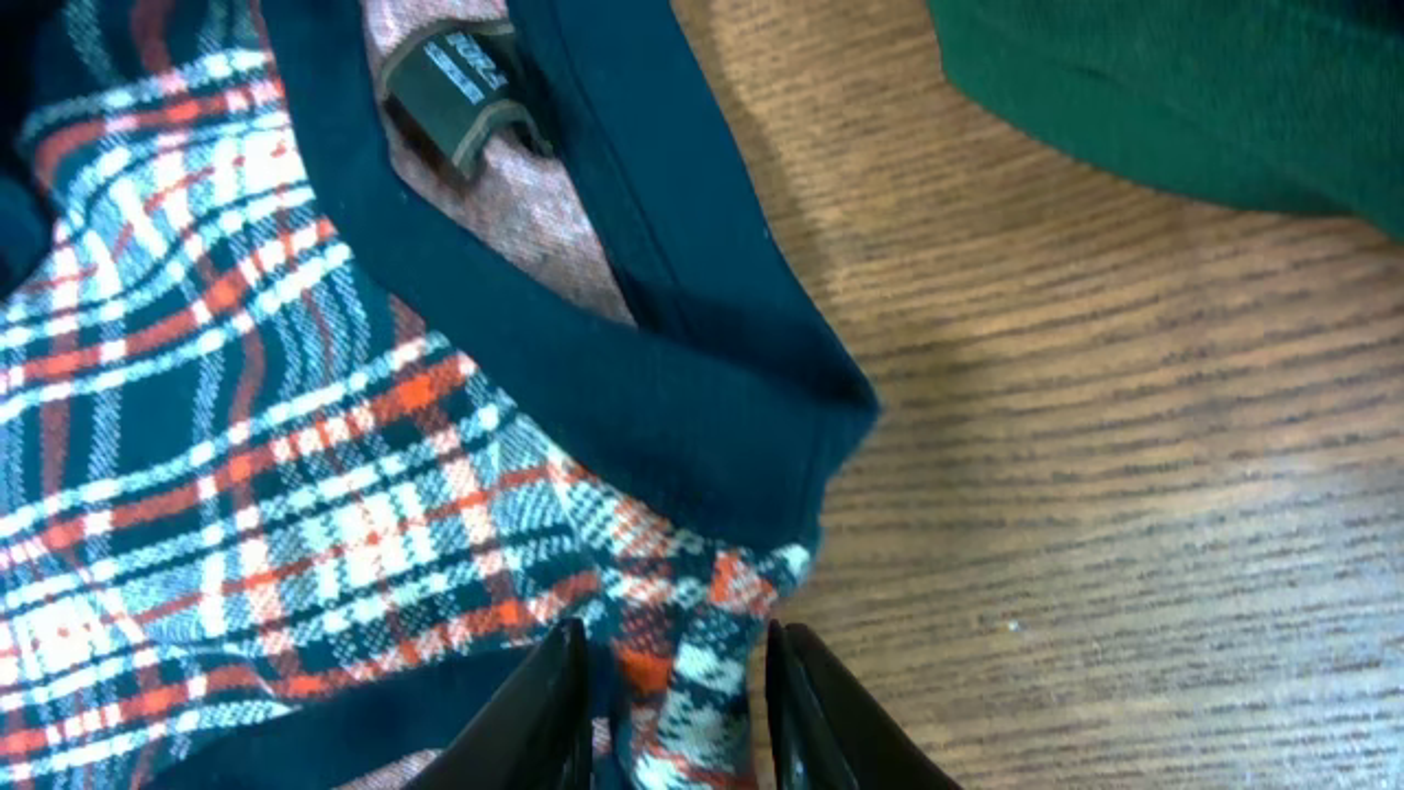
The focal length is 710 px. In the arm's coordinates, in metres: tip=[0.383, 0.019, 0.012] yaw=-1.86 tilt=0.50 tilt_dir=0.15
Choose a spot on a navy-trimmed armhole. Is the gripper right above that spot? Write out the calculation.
Navy-trimmed armhole: at (709, 404)
Going straight down, the gripper lands at: (693, 654)
Error right in the image ≈ 0.000 m
Error up in the image ≈ 0.034 m
Image right, in the arm's axes = (cos(yaw), sin(yaw)) = (cos(-1.86), sin(-1.86)) = (-0.285, -0.958)
Image up, in the arm's axes = (-sin(yaw), cos(yaw)) = (0.958, -0.285)
Move = error right × image right + error up × image up = 0.000 × (-0.285, -0.958) + 0.034 × (0.958, -0.285) = (0.033, -0.010) m
Goal = tip + move = (0.383, 0.019) + (0.033, -0.010) = (0.416, 0.009) m
Length of the move = √(0.033² + (-0.010)²) = 0.034 m
Lined up (within 0.02 m)? 0.034 ≥ 0.02, so no
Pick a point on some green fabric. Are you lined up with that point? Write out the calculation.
Green fabric: at (1220, 97)
Going straight down, the gripper lands at: (693, 654)
Error right in the image ≈ 0.066 m
Error up in the image ≈ 0.073 m
Image right, in the arm's axes = (cos(yaw), sin(yaw)) = (cos(-1.86), sin(-1.86)) = (-0.285, -0.958)
Image up, in the arm's axes = (-sin(yaw), cos(yaw)) = (0.958, -0.285)
Move = error right × image right + error up × image up = 0.066 × (-0.285, -0.958) + 0.073 × (0.958, -0.285) = (0.051, -0.084) m
Goal = tip + move = (0.383, 0.019) + (0.051, -0.084) = (0.434, -0.065) m
Length of the move = √(0.051² + (-0.084)²) = 0.098 m
Lined up (within 0.02 m)? 0.098 ≥ 0.02, so no
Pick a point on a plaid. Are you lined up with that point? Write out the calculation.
Plaid: at (299, 518)
Going straight down, the gripper lands at: (693, 654)
Error right in the image ≈ -0.071 m
Error up in the image ≈ 0.013 m
Image right, in the arm's axes = (cos(yaw), sin(yaw)) = (cos(-1.86), sin(-1.86)) = (-0.285, -0.958)
Image up, in the arm's axes = (-sin(yaw), cos(yaw)) = (0.958, -0.285)
Move = error right × image right + error up × image up = -0.071 × (-0.285, -0.958) + 0.013 × (0.958, -0.285) = (0.033, 0.064) m
Goal = tip + move = (0.383, 0.019) + (0.033, 0.064) = (0.416, 0.083) m
Length of the move = √(0.033² + 0.064²) = 0.072 m
Lined up (within 0.02 m)? 0.072 ≥ 0.02, so no
